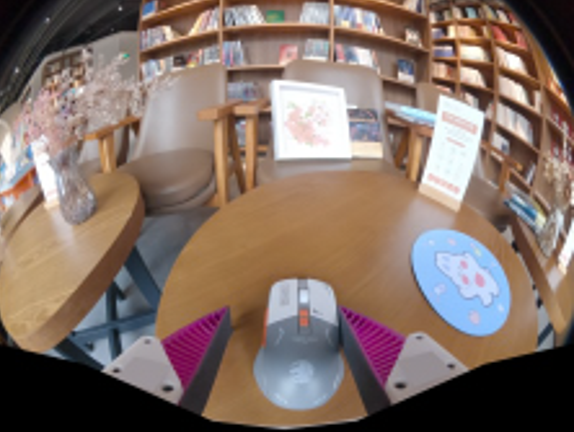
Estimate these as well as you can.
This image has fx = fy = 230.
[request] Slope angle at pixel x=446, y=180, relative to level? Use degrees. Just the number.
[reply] 90
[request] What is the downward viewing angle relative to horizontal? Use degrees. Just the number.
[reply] 36
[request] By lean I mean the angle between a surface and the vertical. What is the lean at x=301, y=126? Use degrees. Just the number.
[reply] 27
